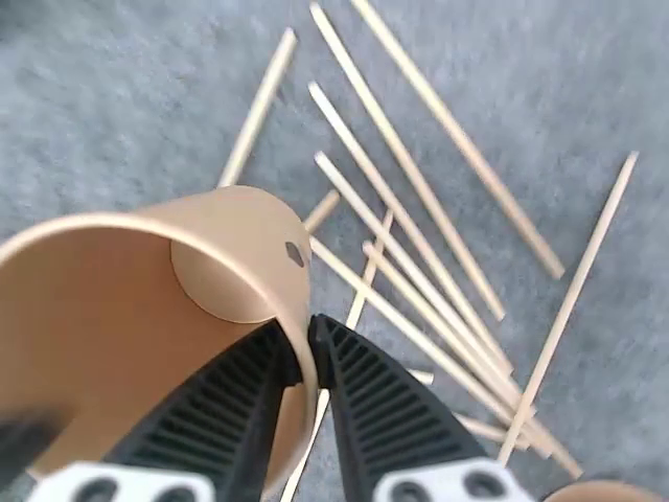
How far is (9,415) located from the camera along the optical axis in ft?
0.358

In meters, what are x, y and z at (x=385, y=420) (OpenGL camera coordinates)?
(0.008, -0.033, -0.092)

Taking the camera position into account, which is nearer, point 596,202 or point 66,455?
point 66,455

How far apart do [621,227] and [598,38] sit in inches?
4.35

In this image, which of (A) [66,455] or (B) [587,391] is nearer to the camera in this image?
(A) [66,455]

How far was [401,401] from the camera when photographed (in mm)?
97

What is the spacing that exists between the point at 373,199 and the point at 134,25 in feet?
0.506

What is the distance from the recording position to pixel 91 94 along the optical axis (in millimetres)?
246

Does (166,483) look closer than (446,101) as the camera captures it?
Yes

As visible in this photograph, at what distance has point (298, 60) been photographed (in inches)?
10.06

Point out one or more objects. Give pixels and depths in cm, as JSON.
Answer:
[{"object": "brown paper cup", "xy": [158, 315], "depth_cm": 17.7}]

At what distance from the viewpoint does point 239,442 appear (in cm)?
8.7

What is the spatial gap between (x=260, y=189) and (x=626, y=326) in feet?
0.766

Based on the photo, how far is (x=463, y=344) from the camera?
0.273 m

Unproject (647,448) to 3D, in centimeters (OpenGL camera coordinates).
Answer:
(19.1, -12.4, -29.8)

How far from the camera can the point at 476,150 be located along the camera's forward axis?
10.58 inches

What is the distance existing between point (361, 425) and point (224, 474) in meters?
0.027

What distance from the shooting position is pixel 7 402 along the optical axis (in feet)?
0.363
